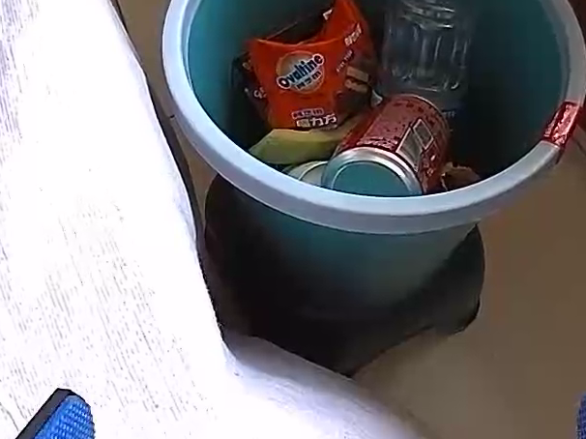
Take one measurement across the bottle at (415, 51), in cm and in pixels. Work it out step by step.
Real size: about 5.6 cm
Edge pixels: (383, 47), (467, 59)
Apparent size = sqrt((467 - 383)^2 + (59 - 47)^2) = 85 px
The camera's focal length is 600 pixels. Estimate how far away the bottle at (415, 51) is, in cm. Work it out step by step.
Depth = focal length * real size / apparent size = 600 * 5.6 / 85 = 39.5 cm
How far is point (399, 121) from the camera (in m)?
0.337
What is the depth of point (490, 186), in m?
0.263
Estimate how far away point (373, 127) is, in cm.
33.2
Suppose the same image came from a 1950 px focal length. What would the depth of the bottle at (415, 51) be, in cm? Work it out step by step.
Depth = focal length * real size / apparent size = 1950 * 5.6 / 85 = 128.5 cm
